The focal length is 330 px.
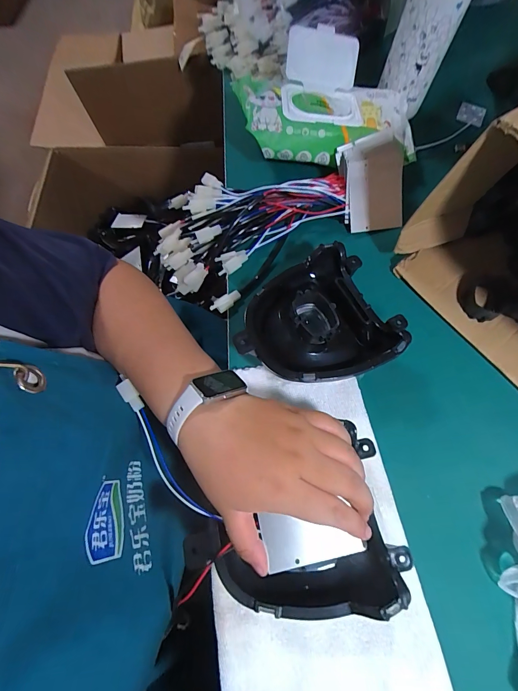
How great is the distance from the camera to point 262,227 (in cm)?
39.5

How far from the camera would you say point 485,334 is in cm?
35.9

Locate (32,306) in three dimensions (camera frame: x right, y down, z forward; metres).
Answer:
(-0.168, -0.029, 0.244)

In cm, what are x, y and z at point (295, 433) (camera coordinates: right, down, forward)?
(2.6, 6.3, 23.5)

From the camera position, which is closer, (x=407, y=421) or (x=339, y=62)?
(x=407, y=421)

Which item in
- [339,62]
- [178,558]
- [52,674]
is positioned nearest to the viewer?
[52,674]

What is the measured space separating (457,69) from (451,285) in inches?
13.99

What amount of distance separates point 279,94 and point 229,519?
1.459ft

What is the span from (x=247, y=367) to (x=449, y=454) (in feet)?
0.707

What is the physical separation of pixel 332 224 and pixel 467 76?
1.127 ft

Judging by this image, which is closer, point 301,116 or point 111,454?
point 111,454

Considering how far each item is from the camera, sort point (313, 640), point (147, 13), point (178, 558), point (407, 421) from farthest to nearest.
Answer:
point (147, 13) > point (407, 421) > point (178, 558) > point (313, 640)

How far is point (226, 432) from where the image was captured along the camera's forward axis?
0.228m

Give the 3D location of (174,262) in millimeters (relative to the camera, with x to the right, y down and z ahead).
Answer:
(-102, -99, 393)

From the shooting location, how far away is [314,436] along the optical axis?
23.8cm

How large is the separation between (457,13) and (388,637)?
23.61 inches

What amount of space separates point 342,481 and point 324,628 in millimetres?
135

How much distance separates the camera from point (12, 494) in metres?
0.199

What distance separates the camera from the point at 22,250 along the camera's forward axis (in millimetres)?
254

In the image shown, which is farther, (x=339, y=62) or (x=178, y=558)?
(x=339, y=62)

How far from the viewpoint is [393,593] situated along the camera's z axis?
229mm

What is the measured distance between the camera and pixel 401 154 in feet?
1.336

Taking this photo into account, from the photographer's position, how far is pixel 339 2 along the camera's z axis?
47.2 cm
